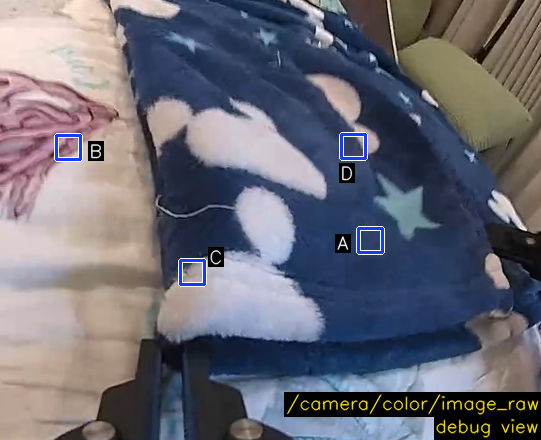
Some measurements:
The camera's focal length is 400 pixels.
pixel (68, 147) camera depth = 15 centimetres.
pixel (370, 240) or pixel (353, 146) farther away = Pixel (353, 146).
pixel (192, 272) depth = 12 centimetres.
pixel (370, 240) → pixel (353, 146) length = 7 centimetres.
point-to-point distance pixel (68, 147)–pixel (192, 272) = 8 centimetres.
